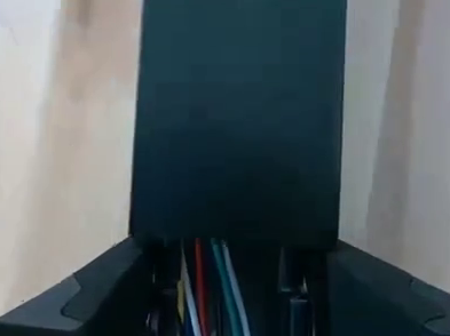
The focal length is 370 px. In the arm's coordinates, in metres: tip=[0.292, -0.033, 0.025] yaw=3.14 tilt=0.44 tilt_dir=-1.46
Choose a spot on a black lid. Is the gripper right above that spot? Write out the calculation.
Black lid: pixel (238, 149)
Going straight down, the gripper lands at: (226, 246)
Error right in the image ~ 0.003 m
Error up in the image ~ 0.024 m
Image right, in the arm's axes = (cos(yaw), sin(yaw)) = (cos(3.14), sin(3.14)) = (-1.000, 0.002)
Image up, in the arm's axes = (-sin(yaw), cos(yaw)) = (-0.002, -1.000)
Move = error right * image right + error up * image up = 0.003 * (-1.000, 0.002) + 0.024 * (-0.002, -1.000) = (-0.003, -0.024) m
Goal = tip + move = (0.292, -0.033) + (-0.003, -0.024) = (0.289, -0.057) m
Distance to move = sqrt((-0.003)**2 + (-0.024)**2) = 0.024 m
Lined up (within 0.02 m)? 0.024 >= 0.02, so no
